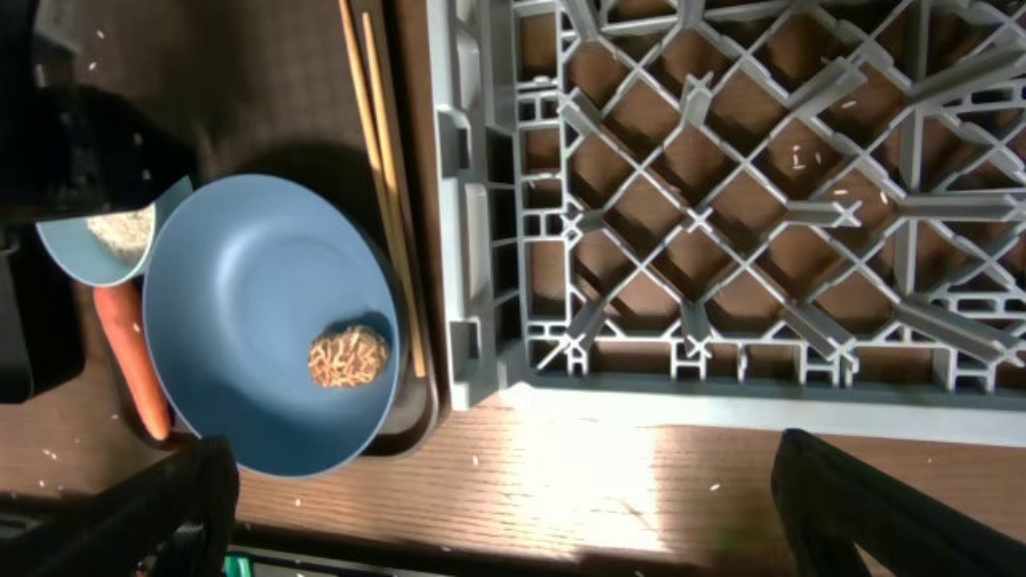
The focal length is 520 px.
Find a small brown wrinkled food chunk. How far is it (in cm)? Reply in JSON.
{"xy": [347, 361], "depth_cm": 35.0}
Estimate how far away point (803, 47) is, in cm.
26.7
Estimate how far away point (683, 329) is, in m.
0.29
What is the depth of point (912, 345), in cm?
26.2
